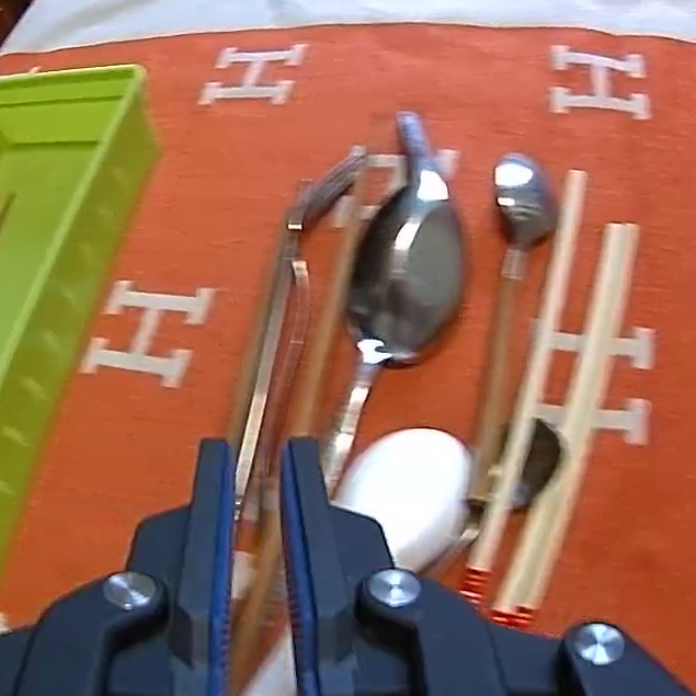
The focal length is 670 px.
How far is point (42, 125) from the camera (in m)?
0.344
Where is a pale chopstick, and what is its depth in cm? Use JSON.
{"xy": [532, 396], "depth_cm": 20.6}
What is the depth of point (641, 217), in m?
0.237
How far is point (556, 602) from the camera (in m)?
0.180
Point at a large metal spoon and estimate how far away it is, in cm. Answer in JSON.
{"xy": [410, 266], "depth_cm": 23.3}
